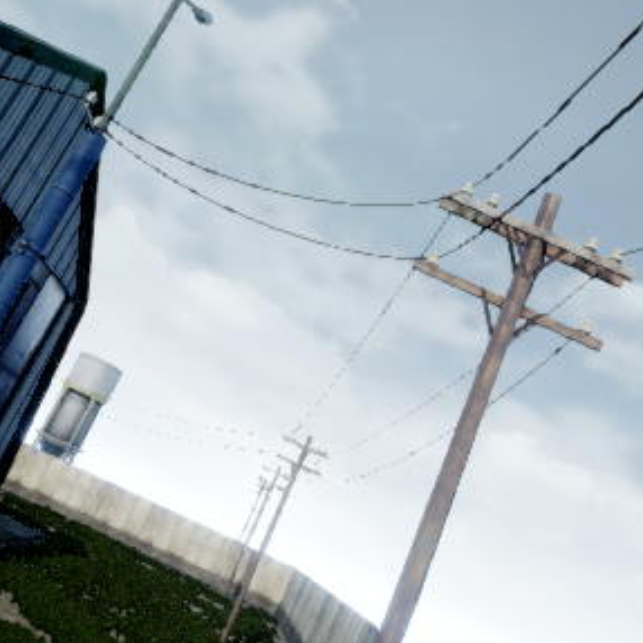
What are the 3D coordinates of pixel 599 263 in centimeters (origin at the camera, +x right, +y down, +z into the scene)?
(317, -66, 837)

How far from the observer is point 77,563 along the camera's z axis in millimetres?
32331

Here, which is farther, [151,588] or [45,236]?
[151,588]

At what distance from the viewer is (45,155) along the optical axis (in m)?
25.3

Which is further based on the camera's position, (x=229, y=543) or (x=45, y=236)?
(x=229, y=543)

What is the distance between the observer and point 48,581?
25633 millimetres

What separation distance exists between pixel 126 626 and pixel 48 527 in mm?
18179

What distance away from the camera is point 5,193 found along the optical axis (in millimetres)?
23634

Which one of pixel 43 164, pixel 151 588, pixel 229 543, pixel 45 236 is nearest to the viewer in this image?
pixel 45 236

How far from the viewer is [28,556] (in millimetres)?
29447

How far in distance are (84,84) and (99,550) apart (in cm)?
2755

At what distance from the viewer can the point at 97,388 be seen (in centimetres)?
6189

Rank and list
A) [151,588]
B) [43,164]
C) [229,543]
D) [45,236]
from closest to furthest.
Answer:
1. [45,236]
2. [43,164]
3. [151,588]
4. [229,543]

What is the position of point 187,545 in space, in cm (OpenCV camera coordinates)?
(-1031, 1706, 5376)

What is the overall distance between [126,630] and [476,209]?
2181 cm

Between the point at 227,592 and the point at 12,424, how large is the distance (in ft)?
90.9

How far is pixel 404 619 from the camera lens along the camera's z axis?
7132 mm

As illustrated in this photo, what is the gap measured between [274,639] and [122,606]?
50.4 feet

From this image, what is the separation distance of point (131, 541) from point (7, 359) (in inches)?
1098

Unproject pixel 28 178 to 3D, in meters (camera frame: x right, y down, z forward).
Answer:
(-10.28, -4.96, 24.69)

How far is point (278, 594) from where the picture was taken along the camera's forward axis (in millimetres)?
53692

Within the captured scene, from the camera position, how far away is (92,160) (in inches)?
286
